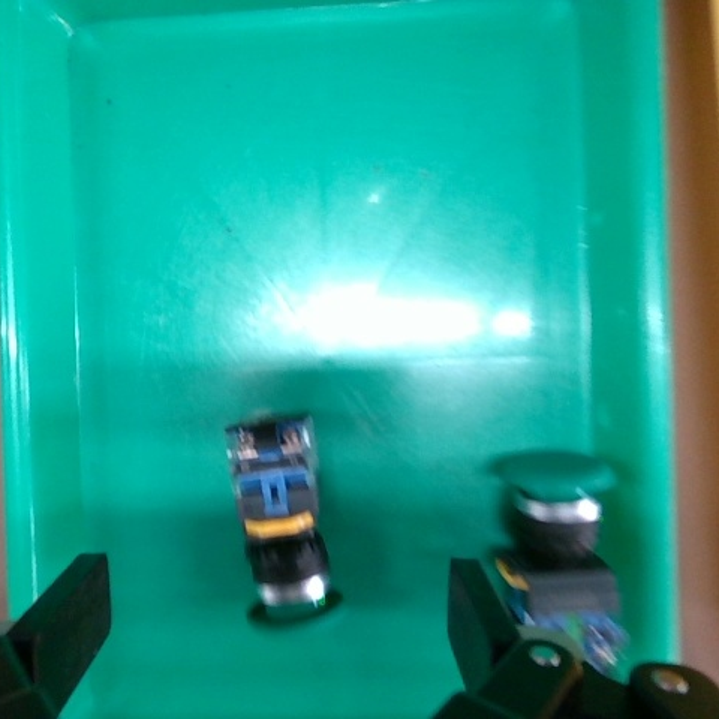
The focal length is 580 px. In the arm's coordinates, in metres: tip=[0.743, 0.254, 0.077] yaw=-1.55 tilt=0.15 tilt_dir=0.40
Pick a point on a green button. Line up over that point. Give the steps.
Green button: at (279, 517)
Going straight down, the gripper lands at: (298, 531)
Offset right in the image: about -0.007 m
Offset up in the image: about 0.005 m
Image right, in the arm's axes = (cos(yaw), sin(yaw)) = (cos(-1.55), sin(-1.55)) = (0.021, -1.000)
Image up, in the arm's axes = (-sin(yaw), cos(yaw)) = (1.000, 0.021)
Move = offset right * image right + offset up * image up = -0.007 * (0.021, -1.000) + 0.005 * (1.000, 0.021) = (0.005, 0.007) m
New position = tip + move = (0.743, 0.254) + (0.005, 0.007) = (0.748, 0.261) m
Length of the move = sqrt(0.005^2 + 0.007^2) = 0.009 m
Lined up before moving (within 0.02 m)? 0.009 < 0.02, so yes
